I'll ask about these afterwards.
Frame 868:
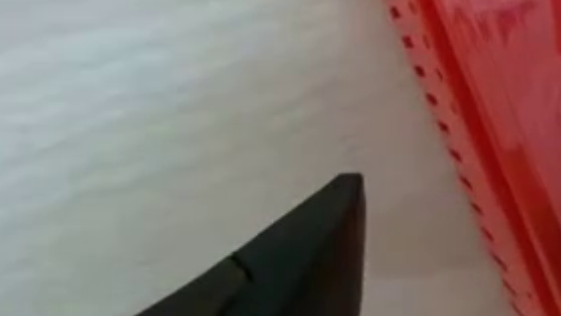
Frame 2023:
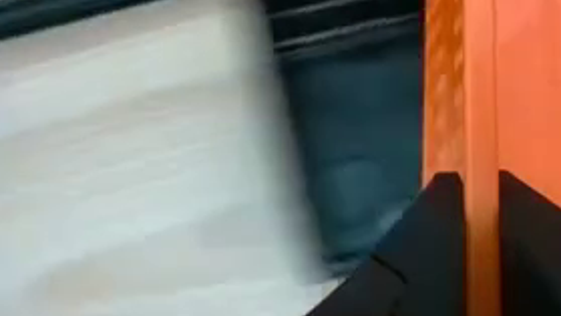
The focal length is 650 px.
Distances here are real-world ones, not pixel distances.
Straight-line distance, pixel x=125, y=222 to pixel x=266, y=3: seventeen centimetres.
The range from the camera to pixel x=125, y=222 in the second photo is forty-two centimetres.
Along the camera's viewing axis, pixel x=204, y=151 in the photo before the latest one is sixteen centimetres out.
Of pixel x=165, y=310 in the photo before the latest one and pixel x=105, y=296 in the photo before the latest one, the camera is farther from pixel x=105, y=296 in the photo before the latest one.
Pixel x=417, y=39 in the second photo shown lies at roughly forty-five centimetres from the camera.
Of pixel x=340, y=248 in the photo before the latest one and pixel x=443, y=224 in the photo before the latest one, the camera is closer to pixel x=340, y=248 in the photo before the latest one.
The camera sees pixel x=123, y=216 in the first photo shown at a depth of sixteen centimetres.
